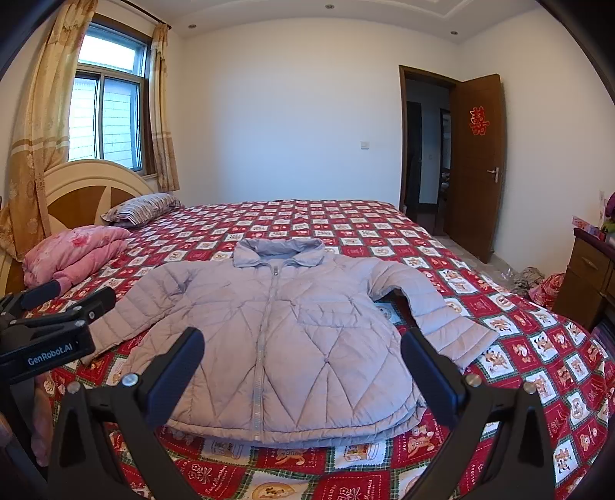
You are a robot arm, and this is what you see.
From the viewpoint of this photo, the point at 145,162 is 171.7 cm away.
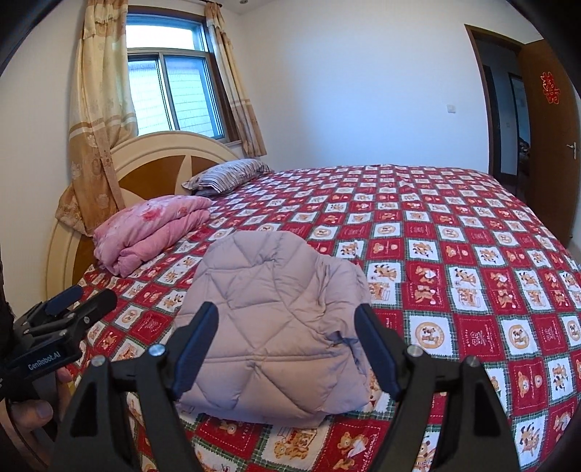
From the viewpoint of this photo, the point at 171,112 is 131.9 cm away.
